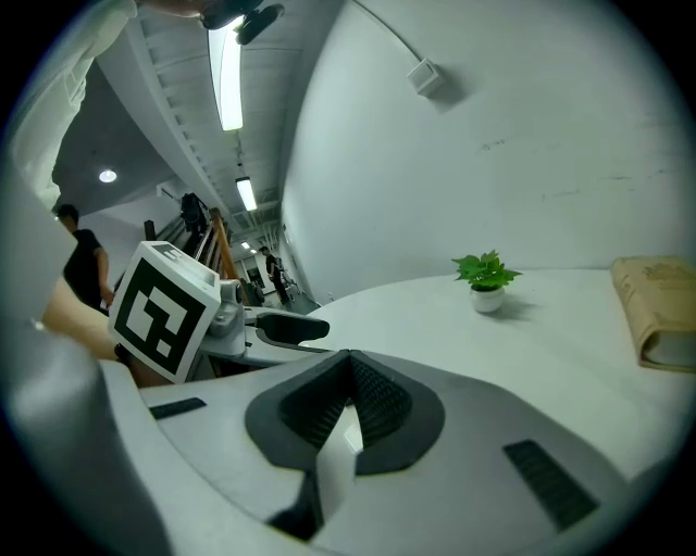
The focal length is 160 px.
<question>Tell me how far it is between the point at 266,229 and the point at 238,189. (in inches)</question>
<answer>Around 75.3 inches</answer>
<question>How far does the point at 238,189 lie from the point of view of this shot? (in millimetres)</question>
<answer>Around 2114 millimetres</answer>
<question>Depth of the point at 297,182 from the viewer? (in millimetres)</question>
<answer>Around 1777 millimetres</answer>
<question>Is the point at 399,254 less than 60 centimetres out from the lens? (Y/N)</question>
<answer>N</answer>
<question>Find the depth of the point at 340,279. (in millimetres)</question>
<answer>Around 1561 millimetres</answer>
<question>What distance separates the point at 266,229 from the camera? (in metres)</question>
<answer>Around 3.965 metres</answer>
